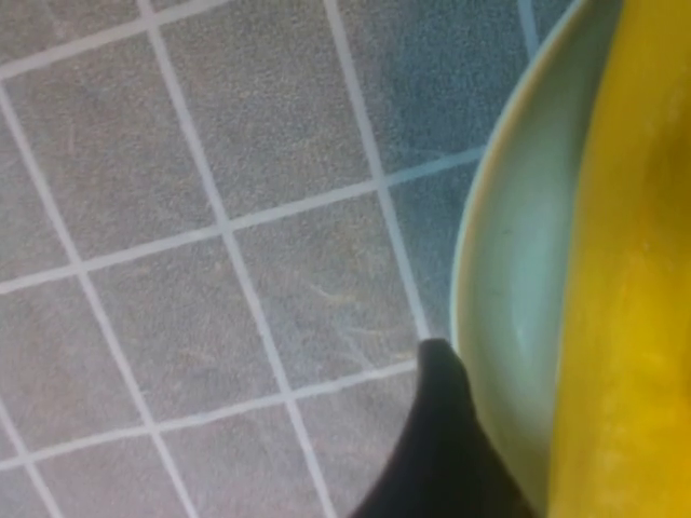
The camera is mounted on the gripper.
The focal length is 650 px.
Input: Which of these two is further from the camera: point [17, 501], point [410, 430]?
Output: Point [17, 501]
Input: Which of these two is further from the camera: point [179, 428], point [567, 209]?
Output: Point [179, 428]
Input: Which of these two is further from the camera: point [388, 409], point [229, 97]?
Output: Point [388, 409]
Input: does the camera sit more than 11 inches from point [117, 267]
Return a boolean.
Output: False
